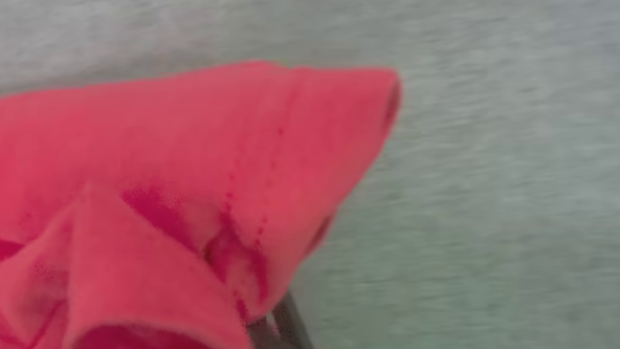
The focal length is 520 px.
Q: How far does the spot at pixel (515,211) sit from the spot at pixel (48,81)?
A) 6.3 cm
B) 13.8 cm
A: B)
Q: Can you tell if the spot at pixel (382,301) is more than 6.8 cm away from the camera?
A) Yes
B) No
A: A)
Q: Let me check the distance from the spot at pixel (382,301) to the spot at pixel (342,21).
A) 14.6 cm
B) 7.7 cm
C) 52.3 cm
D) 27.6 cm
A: B)
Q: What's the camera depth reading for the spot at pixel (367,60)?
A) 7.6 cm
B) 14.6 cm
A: B)
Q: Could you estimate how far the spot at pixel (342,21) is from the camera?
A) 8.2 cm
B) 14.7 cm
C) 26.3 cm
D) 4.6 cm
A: B)
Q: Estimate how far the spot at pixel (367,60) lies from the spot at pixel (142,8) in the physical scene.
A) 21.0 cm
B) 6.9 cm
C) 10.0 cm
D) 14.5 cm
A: B)
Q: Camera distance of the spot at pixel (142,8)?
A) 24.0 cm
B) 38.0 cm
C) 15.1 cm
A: C)
